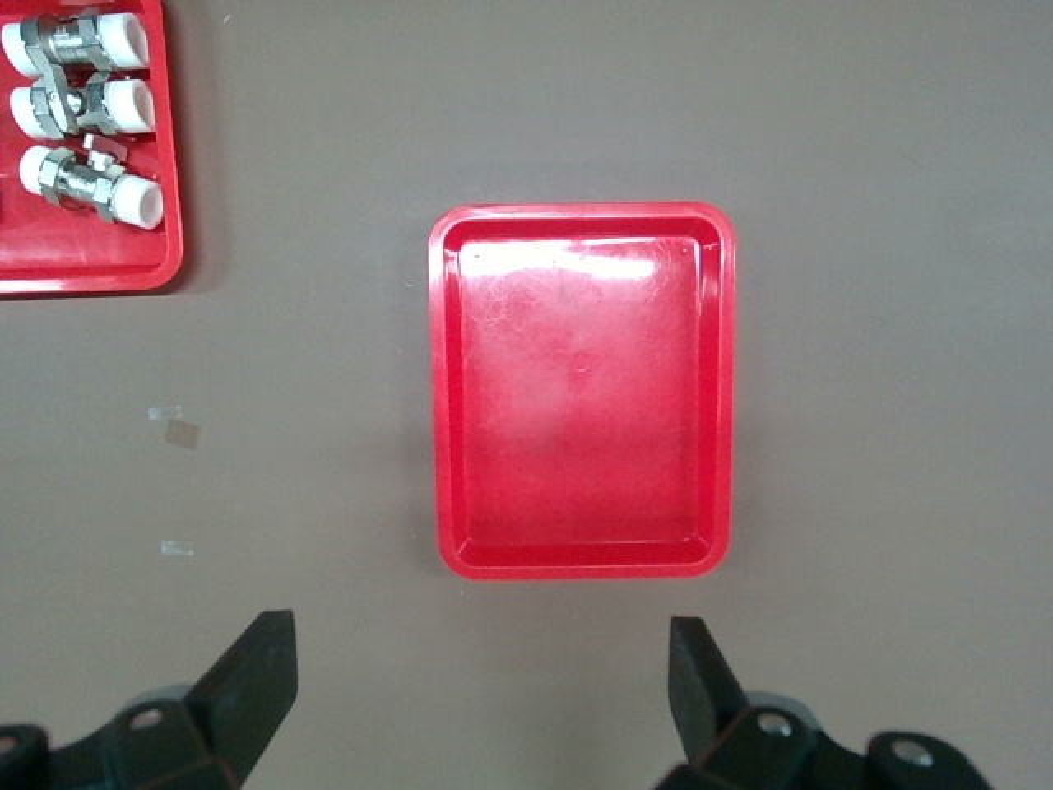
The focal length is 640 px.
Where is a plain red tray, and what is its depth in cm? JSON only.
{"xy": [583, 320], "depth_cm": 57.8}
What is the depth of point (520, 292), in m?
0.57
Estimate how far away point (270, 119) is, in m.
0.56
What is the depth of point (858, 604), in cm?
61.0
